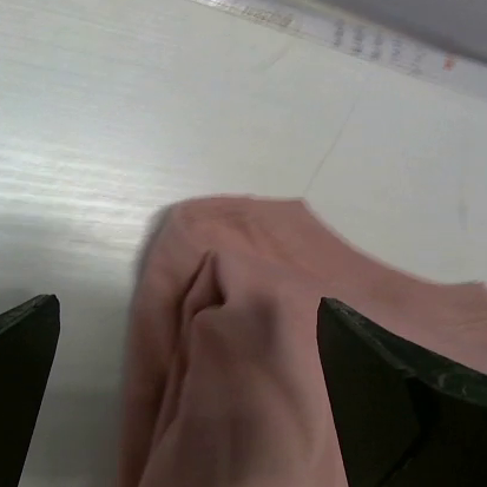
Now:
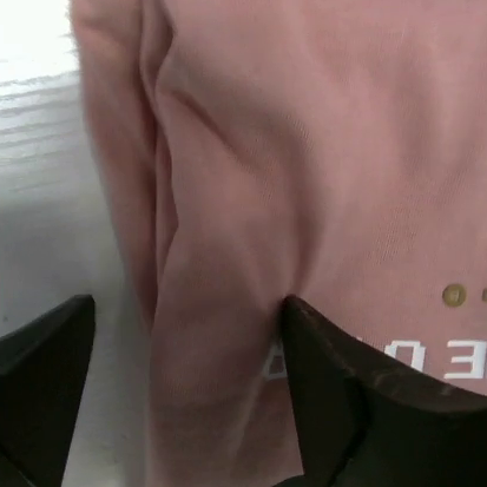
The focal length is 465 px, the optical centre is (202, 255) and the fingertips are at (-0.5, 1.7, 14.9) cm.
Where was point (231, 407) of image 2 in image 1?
out of view
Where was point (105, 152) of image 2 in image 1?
[135, 349]
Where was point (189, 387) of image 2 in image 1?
out of view
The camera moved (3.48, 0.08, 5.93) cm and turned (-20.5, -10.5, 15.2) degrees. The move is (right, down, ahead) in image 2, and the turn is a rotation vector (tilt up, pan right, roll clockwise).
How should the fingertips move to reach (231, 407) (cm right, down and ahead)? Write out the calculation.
Match in image 1: out of view, so can't triangulate
Depth by eye ~ 13.5 cm
Right of the camera = (x - centre x) * depth / focal length = (231 - 202) * 13.5 / 465 = 0.8 cm
Down from the camera = (y - centre y) * depth / focal length = (407 - 255) * 13.5 / 465 = 4.4 cm
Offset = (right, down, depth) - fingertips = (0.8, 4.4, 13.5) - (-0.5, 1.7, 14.9) = (1.3, 2.7, -1.4) cm
Between the fingers? maybe
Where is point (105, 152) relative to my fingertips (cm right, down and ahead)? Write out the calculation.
Match in image 1: (135, 349)
Lens distortion: small
Without the rotation = (135, 349) rotated by (20.5, 10.5, -15.2) degrees = (225, 185)
Parallax in x = 225 - 105 = 120 px
Pixels from centre = 225 - 202 = 23 px
Depth = (focal length * move right - pixels from centre * move ahead) / parallax = (465 * 3.48 - 23 * 5.93) / 120 = (1618.2 - 136.39) / 120 = 1481.81 / 120 = 12.3 cm
Right of the camera = (x - centre x) * depth / focal length = (105 - 202) * 12.3 / 465 = -2.6 cm
Down from the camera = (y - centre y) * depth / focal length = (152 - 255) * 12.3 / 465 = -2.7 cm
Offset = (right, down, depth) - fingertips = (-2.6, -2.7, 12.3) - (-0.5, 1.7, 14.9) = (-2.1, -4.4, -2.6) cm
Between the fingers? no
